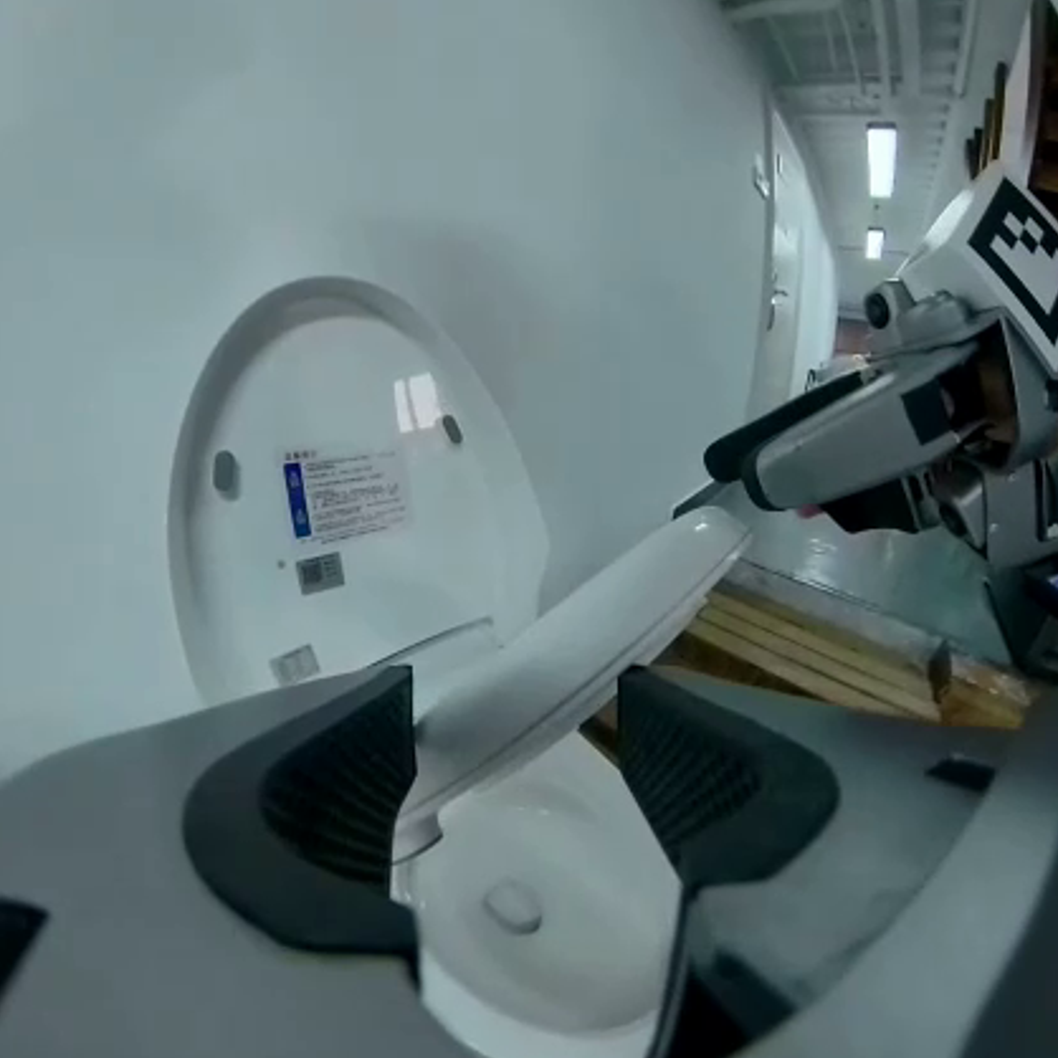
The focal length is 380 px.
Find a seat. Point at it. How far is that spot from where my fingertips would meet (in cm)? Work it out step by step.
Where the fingertips would meet: at (542, 657), depth ≈ 11.0 cm
Seat: at (568, 623), depth ≈ 8.2 cm
Forward = object depth - fingertip depth = 8.2 - 11.0 = -2.8 cm
Right of the fingertips ≈ 0.4 cm
Down from the fingertips ≈ -2.2 cm
Total distance = sqrt(forward^2 + right^2 + down^2) = sqrt((-2.8)^2 + 0.4^2 + (-2.2)^2) = 3.6 cm
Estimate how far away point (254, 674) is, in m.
0.339
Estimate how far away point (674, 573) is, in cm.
9.0
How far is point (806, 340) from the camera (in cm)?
254.6
